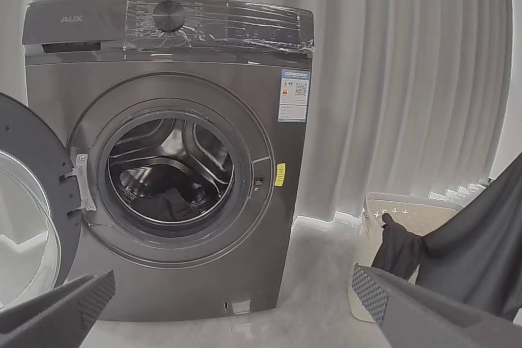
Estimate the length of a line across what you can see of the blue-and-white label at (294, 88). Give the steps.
Physical size ≈ 10.8 cm
Edges: (291, 121), (296, 70)
Size in the image = √((296 - 291)² + (121 - 70)²) = 51 px
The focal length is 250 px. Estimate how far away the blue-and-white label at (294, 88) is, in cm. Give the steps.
Distance = focal length × physical size / size in the image = 250 × 10.8 / 51 = 52.9 cm
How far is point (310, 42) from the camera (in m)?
0.48
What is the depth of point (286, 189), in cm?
57.9
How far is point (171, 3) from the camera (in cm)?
42.1
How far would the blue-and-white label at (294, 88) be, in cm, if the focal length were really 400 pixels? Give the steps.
Distance = focal length × physical size / size in the image = 400 × 10.8 / 51 = 84.7 cm
